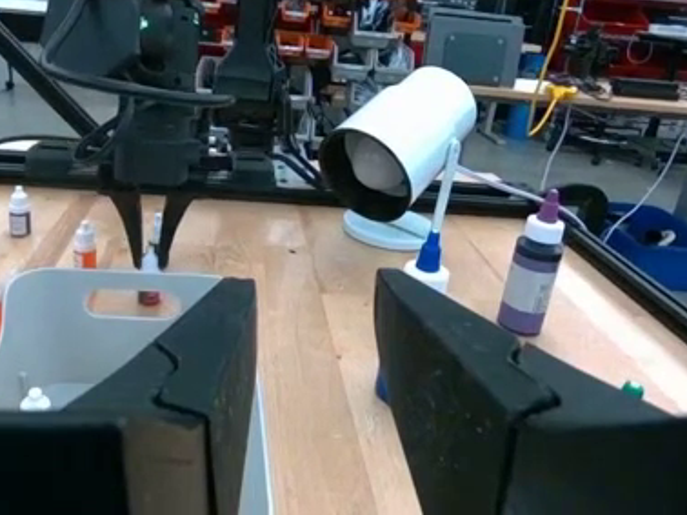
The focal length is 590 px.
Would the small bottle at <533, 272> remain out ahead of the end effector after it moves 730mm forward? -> No.
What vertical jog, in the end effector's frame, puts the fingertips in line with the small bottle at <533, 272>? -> 162mm down.
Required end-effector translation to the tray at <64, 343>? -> 131mm to the left, 160mm down and 211mm forward.
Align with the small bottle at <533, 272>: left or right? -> Right.
